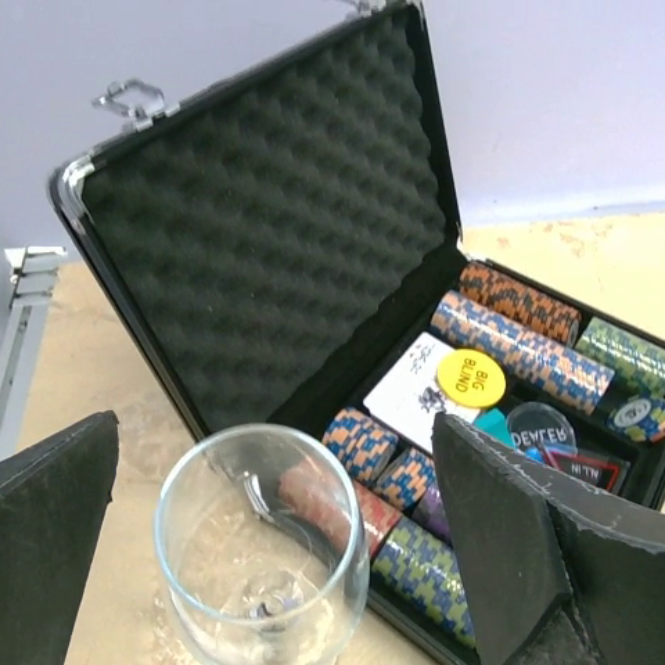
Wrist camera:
Moving straight along its axis, the tool tip reaches the level of the yellow round button after 16.3 cm.
Relative to the end effector, the yellow round button falls on the right.
